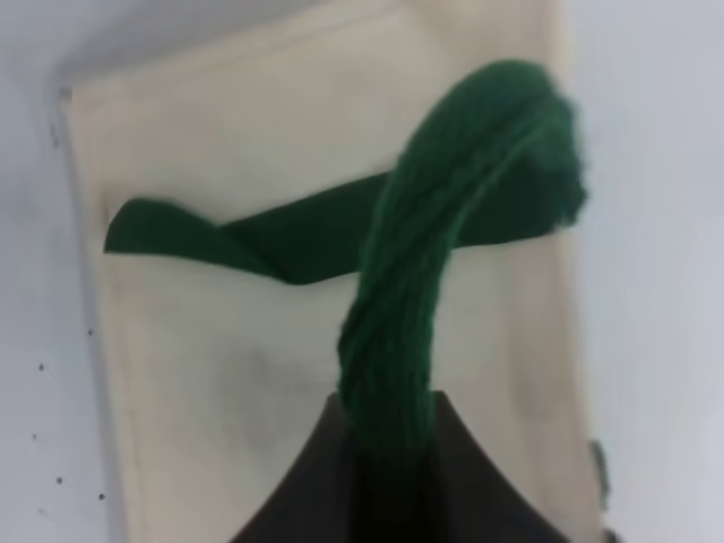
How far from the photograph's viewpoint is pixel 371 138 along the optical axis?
12.73 inches

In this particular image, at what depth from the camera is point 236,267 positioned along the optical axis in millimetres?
336

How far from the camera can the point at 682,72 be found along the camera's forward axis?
0.30m

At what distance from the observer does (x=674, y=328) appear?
11.98 inches

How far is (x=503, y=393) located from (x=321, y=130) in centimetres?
14.9

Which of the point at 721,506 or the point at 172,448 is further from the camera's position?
the point at 172,448

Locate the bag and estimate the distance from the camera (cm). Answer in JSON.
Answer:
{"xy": [227, 375], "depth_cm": 34.7}

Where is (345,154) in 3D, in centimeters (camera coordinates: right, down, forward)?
(-0.7, -5.4, 32.7)

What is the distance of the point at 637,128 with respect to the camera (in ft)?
0.99

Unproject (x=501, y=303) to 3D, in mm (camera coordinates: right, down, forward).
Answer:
(63, 16, 309)

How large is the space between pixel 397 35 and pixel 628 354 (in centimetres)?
17.8

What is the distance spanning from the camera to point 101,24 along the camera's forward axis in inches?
13.49

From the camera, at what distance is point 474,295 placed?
1.019ft

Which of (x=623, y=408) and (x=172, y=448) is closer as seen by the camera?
(x=623, y=408)

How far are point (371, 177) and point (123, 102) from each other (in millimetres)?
131

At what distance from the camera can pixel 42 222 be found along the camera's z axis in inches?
13.80

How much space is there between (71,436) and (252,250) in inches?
5.36

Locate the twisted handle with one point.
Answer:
(441,250)
